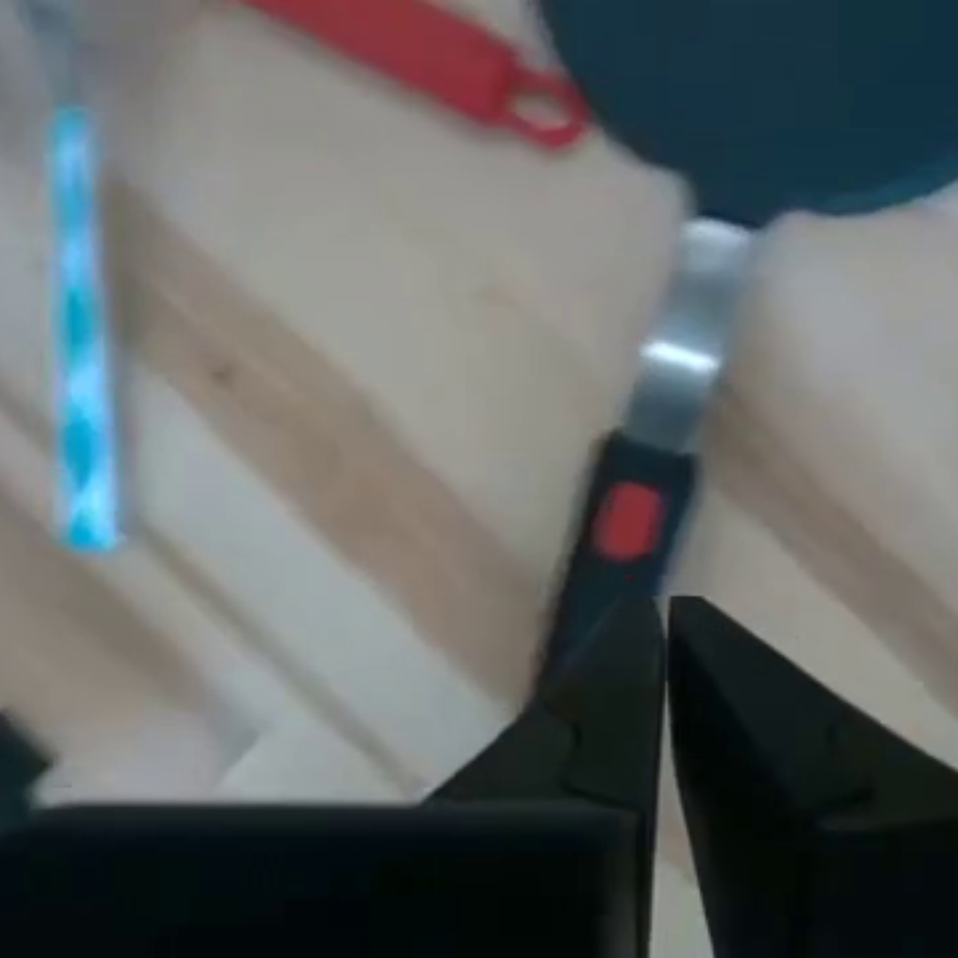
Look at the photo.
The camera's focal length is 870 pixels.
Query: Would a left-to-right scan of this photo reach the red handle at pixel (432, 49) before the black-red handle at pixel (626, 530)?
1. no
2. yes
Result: 2
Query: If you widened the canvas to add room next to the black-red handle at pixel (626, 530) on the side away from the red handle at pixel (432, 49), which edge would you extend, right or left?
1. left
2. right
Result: 2
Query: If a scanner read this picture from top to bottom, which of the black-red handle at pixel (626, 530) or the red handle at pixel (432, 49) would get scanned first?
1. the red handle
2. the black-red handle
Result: 1
